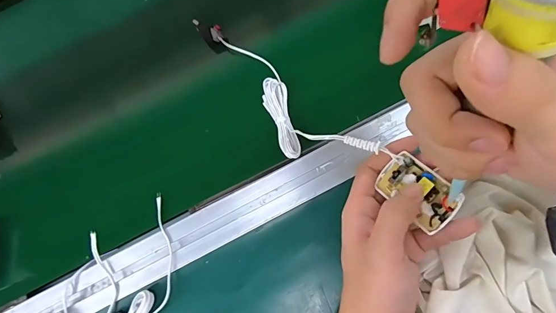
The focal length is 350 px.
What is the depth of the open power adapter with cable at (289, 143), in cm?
33.0
